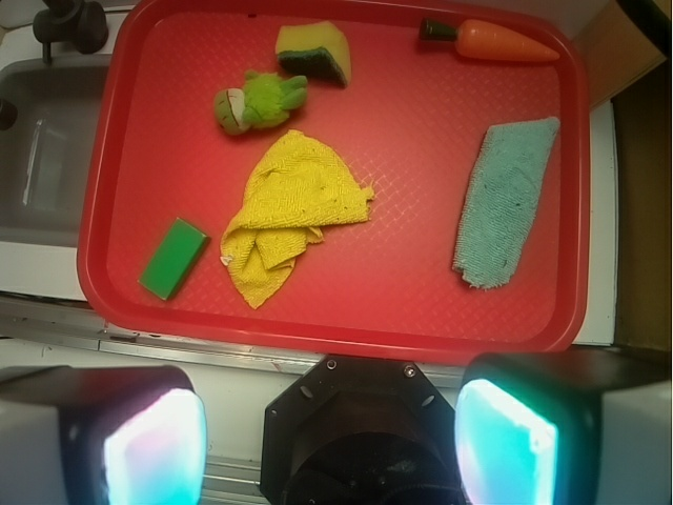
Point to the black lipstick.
can't see any black lipstick
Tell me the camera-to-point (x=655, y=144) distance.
about 25.5cm
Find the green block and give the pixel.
(x=175, y=259)
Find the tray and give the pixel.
(x=346, y=317)
